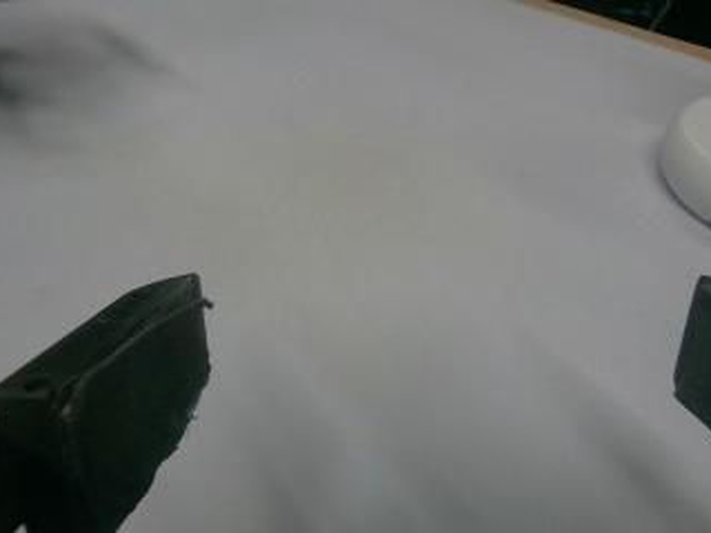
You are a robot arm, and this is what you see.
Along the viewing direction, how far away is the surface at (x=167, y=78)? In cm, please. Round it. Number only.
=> 34
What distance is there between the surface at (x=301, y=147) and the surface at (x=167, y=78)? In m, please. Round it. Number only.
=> 0.13
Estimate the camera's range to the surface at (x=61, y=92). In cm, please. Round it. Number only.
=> 32
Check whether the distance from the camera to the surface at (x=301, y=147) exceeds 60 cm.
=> no
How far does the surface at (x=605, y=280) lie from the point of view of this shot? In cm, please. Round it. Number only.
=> 20
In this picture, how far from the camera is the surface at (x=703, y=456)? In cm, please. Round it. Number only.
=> 14
